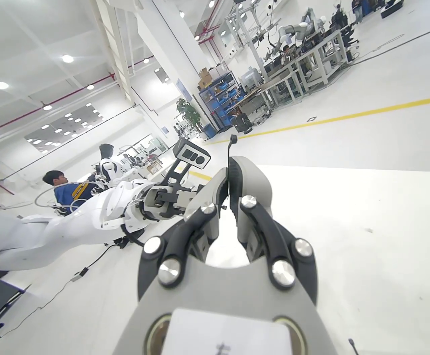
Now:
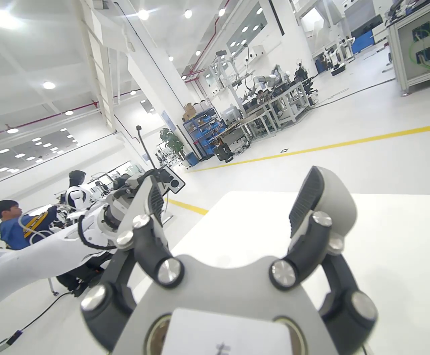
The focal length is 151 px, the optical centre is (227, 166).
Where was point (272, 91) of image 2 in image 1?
[301, 46]
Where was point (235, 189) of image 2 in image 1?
[255, 161]
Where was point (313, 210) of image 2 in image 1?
moved
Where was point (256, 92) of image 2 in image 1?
[280, 49]
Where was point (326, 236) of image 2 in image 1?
moved
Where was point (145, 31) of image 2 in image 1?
out of view
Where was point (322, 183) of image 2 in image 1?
moved
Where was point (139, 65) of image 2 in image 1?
[149, 26]
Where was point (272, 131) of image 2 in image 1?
[298, 96]
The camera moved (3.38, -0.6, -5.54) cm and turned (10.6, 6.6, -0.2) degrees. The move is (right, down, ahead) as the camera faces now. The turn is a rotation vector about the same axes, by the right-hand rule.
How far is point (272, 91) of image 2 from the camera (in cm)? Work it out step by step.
In image 1: (301, 46)
Lens distortion: small
Corrected for the turn = (301, 46) rotated by (-10.6, -6.6, 0.2) degrees = (274, 90)
Parallax in x = 274 - 272 = 2 px, too small to triangulate
Estimated depth ~ 366.5 cm
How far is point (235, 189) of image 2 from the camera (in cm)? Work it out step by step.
In image 1: (255, 161)
Lens distortion: small
Corrected for the turn = (255, 161) rotated by (-10.6, -6.6, 0.2) degrees = (237, 189)
Parallax in x = 237 - 235 = 2 px, too small to triangulate
Estimated depth ~ 235.2 cm
